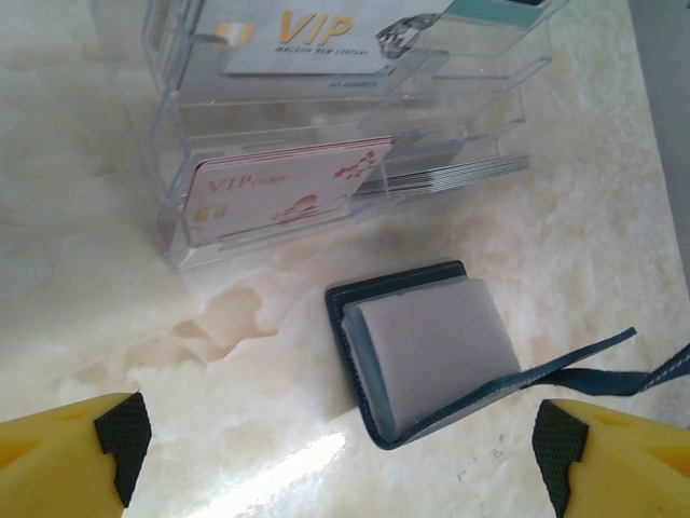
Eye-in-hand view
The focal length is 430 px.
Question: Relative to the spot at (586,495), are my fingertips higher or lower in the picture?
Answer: higher

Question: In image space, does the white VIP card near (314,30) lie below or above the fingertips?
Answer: above

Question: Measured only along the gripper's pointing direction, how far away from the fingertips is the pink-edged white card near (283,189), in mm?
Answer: 92 mm

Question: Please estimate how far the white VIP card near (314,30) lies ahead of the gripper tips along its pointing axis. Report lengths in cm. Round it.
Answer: 8 cm

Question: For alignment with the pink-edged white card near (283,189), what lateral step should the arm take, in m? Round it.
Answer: 0.02 m left

